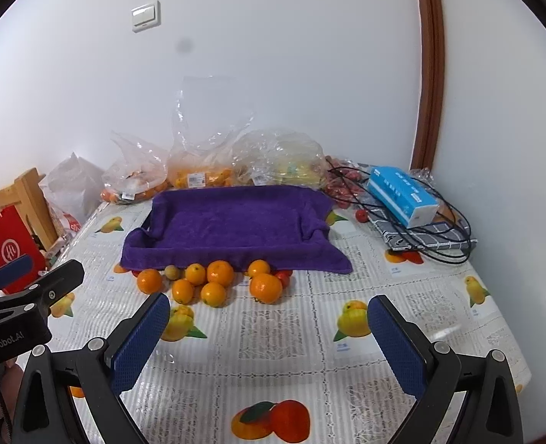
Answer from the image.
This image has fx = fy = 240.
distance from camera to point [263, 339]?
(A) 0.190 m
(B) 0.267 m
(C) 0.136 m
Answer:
(B)
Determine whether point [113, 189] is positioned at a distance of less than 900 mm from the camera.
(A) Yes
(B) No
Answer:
(A)
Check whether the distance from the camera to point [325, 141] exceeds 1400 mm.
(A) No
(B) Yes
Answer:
(A)
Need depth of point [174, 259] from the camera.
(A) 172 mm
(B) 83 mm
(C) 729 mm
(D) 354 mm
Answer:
(D)
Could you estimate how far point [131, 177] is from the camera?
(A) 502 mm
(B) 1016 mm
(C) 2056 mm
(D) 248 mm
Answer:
(A)
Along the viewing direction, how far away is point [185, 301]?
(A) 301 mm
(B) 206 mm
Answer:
(A)
